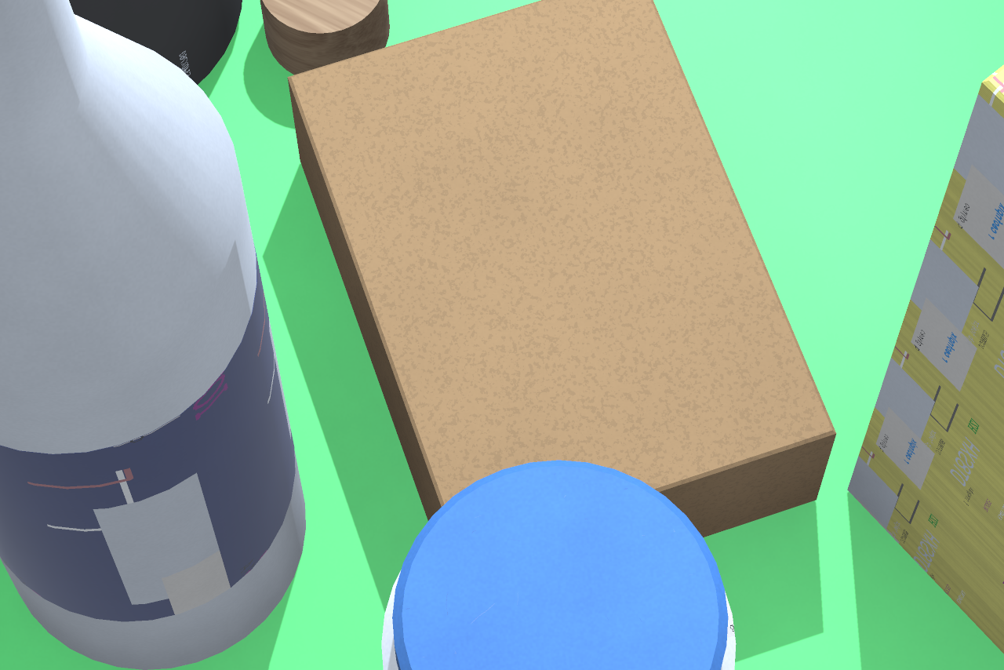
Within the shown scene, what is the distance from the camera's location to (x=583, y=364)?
66.2cm

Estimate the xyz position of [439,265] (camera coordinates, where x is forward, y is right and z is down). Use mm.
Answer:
(673, -15, -17)

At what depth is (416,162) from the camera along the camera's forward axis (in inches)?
26.92

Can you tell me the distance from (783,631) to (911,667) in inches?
1.29

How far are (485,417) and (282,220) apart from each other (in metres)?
0.104

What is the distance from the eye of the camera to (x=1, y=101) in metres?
0.459

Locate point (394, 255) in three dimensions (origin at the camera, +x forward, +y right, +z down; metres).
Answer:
(0.674, -0.026, -0.019)

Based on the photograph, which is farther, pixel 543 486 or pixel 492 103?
pixel 492 103

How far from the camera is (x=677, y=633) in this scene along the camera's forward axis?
0.550m

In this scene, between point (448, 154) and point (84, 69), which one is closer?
point (84, 69)

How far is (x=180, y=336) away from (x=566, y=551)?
0.093 metres

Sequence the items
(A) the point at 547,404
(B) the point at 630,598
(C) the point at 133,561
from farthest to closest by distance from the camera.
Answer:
(A) the point at 547,404 → (C) the point at 133,561 → (B) the point at 630,598

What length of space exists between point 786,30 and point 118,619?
0.249 m

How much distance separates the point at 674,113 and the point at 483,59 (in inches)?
1.97

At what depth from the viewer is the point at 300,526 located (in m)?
0.683

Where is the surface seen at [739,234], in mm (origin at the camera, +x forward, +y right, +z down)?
(676, 58, -25)

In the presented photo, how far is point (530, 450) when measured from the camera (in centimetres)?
65.4

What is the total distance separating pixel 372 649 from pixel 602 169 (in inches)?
5.19

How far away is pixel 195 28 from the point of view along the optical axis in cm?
71.7

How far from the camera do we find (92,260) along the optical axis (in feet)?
1.624

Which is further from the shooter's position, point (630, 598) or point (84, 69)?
point (630, 598)

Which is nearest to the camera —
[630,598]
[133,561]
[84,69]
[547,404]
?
[84,69]

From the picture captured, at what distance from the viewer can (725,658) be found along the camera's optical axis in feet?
1.859
